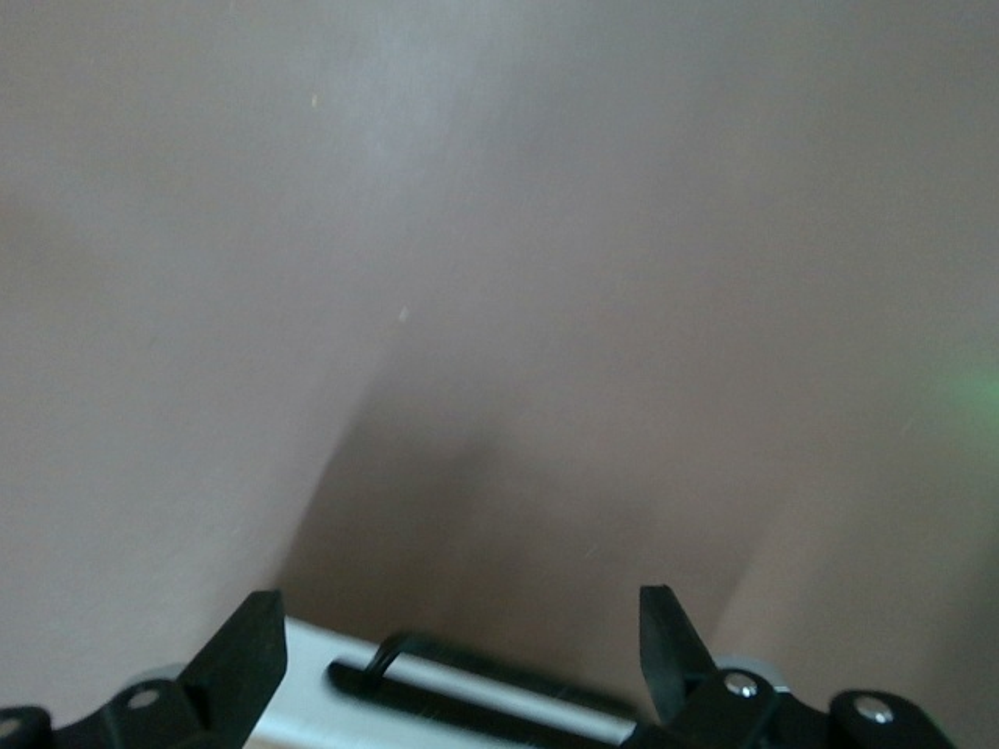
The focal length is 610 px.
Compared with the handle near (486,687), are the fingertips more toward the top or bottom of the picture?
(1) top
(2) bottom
1
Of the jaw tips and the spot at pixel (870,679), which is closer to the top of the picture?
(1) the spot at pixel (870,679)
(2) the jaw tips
2
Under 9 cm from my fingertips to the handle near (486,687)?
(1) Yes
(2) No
2
